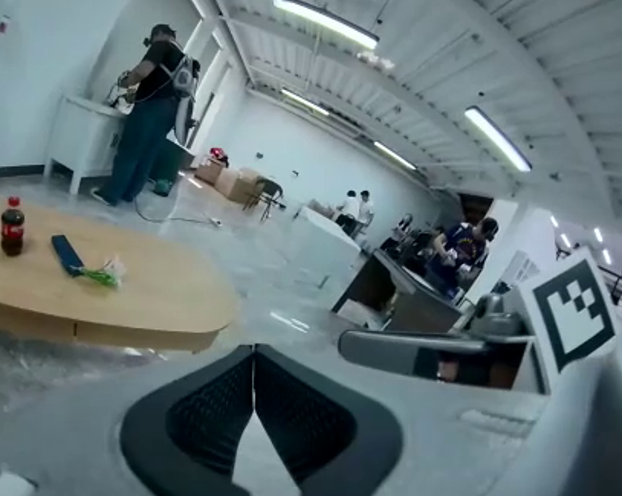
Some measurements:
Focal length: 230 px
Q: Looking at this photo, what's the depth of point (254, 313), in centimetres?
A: 155.9 centimetres
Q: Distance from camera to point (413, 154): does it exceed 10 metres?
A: No
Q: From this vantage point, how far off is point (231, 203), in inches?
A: 158.3 inches
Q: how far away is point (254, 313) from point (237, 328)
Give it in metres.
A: 0.246 metres
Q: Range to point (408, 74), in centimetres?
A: 268.7 centimetres
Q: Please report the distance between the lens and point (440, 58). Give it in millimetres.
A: 2110 millimetres
